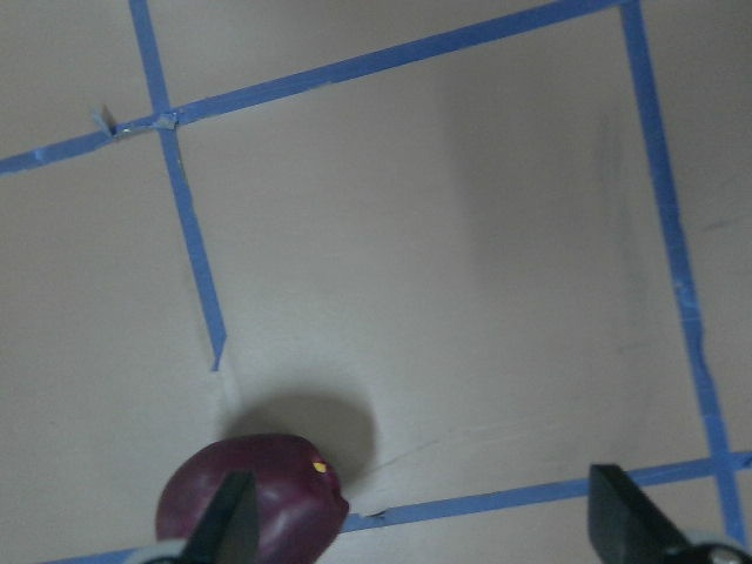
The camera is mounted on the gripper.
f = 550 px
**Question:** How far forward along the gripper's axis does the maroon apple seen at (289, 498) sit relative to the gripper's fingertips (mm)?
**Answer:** approx. 95 mm

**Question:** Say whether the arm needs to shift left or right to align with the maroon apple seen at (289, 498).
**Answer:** left

